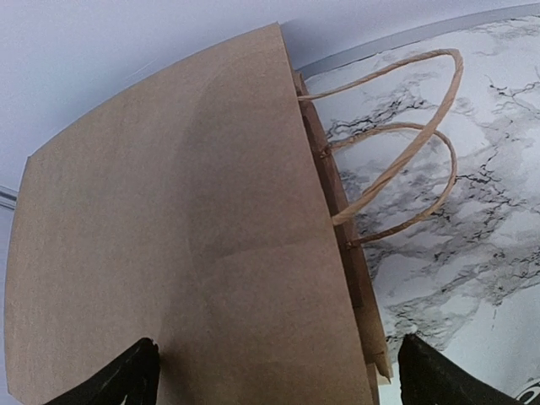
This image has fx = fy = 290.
Depth estimate for the point at <268, 329>, please. [centimetres] -> 8.7 cm.
Checking: how far is the point at <166, 336> from the point at <201, 67>? [centimetres] -> 16.4 cm.
How far away from the viewer does the point at <166, 336> sit? [centimetres] -> 10.0 cm.
Is it the point at <108, 116> or the point at <483, 175> that's closer to the camera? -> The point at <483, 175>.
I want to know how far the point at <108, 116> is from the point at <483, 175>. [centimetres] -> 28.4 cm.
Tell me the distance between the camera and the point at <305, 391>. [centimetres] -> 7.5 cm.
Camera distance of the point at <201, 67>? [centimetres] -> 17.3 cm.
What's the z-distance of the point at <171, 357> from the camera? [centimetres] -> 9.5 cm.
